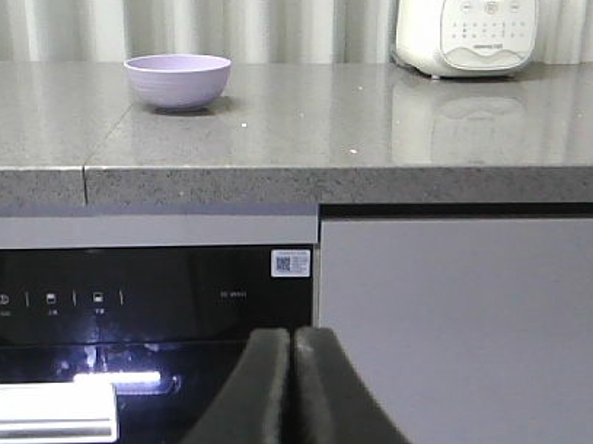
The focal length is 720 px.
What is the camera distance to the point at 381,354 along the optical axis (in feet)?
2.577

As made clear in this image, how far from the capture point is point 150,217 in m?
0.714

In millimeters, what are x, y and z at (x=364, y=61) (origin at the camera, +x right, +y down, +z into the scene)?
(126, -296, 1324)

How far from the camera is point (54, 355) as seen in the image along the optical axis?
768 mm

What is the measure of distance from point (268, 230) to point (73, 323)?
0.227 meters

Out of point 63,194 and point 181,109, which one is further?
point 181,109

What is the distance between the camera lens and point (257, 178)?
0.694 meters

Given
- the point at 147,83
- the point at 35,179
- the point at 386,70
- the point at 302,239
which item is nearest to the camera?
the point at 35,179

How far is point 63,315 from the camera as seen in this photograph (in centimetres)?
75.1

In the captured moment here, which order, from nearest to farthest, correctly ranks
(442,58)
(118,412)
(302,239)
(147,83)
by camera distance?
(302,239)
(118,412)
(147,83)
(442,58)

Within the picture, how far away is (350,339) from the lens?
30.59 inches

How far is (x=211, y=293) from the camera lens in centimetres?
75.2

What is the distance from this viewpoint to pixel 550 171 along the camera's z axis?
0.707 m

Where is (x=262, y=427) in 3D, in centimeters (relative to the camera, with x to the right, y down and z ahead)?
(-0.4, 2.4, 8.7)

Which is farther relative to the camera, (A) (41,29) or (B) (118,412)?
(A) (41,29)

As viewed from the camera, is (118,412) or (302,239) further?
(118,412)

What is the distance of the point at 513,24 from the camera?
1.079 m

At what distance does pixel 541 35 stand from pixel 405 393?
2.552 feet

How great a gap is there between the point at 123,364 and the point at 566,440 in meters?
0.507

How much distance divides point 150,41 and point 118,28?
2.49 inches

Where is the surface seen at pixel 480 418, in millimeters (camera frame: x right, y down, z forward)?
(207, 221, 825)

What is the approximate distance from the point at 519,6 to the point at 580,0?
25.6cm

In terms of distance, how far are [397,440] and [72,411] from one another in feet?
2.543
